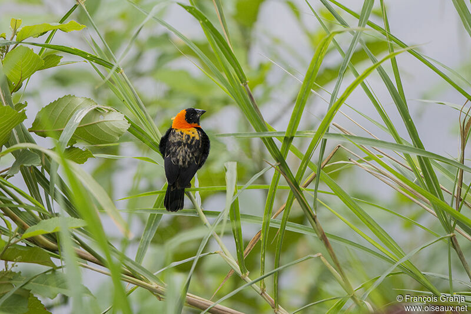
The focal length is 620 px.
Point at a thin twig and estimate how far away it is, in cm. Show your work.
Position in the image: (273, 217)
Edges: (209, 299), (339, 145)
Size in the image = sqrt((339 - 209)^2 + (299 - 145)^2) = 202 px
True size ≈ 25.6 cm
Depth = focal length * true size / size in the image = 620 * 25.6 / 202 = 78.6 cm
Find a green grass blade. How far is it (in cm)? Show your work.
Position in the image: (235, 212)
Edges: (229, 162), (243, 274)
Size in the image = sqrt((243 - 229)^2 + (274 - 162)^2) = 113 px
True size ≈ 13.1 cm
Depth = focal length * true size / size in the image = 620 * 13.1 / 113 = 71.9 cm
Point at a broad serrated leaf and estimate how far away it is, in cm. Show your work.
Position in the image: (88, 125)
Edges: (36, 116), (128, 126)
Size in the image = sqrt((128 - 36)^2 + (126 - 116)^2) = 93 px
True size ≈ 11.0 cm
Depth = focal length * true size / size in the image = 620 * 11.0 / 93 = 73.3 cm
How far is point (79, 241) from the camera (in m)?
0.694
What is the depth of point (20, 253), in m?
0.677
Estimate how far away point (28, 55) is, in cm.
70.3
